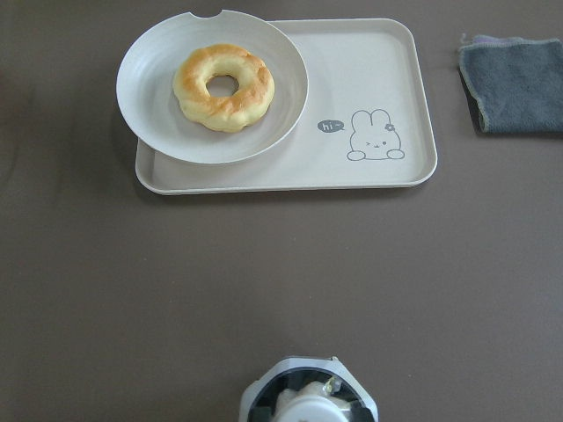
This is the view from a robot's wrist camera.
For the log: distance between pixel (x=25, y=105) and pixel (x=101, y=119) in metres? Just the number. 0.092
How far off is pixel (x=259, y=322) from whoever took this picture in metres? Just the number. 0.367
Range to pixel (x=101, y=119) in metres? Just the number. 0.451
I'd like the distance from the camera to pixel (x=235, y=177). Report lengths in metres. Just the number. 0.418
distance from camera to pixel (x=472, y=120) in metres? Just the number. 0.445
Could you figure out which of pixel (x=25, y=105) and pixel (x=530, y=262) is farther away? pixel (x=25, y=105)
